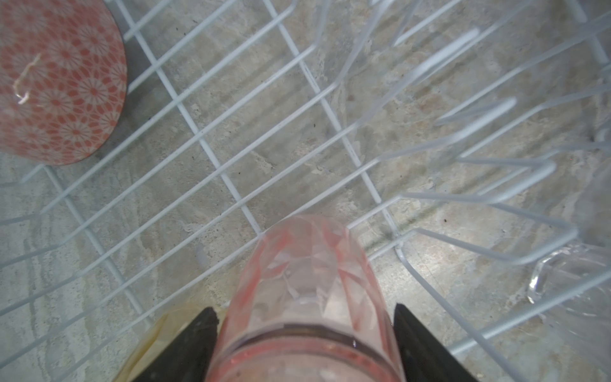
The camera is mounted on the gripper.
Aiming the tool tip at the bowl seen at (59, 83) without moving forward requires 0.127 m to the left and 0.087 m up.
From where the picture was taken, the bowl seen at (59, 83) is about 0.114 m away.
